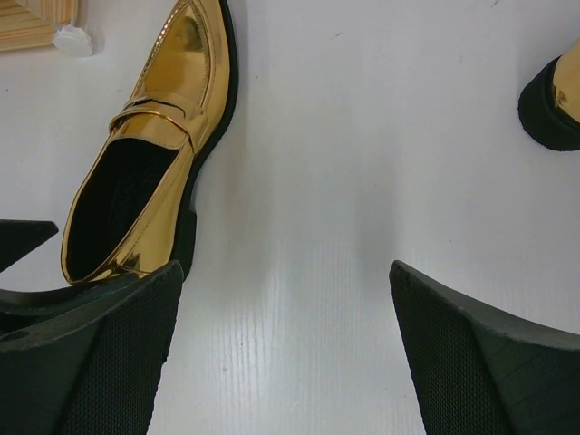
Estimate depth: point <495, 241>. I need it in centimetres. Somewhere near 27.9 cm.
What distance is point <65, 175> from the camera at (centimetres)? Roughly 37.5 cm.
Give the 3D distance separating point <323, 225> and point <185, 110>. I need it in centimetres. It's about 14.7 cm.
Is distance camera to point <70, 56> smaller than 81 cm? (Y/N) Y.
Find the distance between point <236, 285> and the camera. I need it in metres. 0.323 m, roughly.
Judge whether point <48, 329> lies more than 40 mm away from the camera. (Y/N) Y.
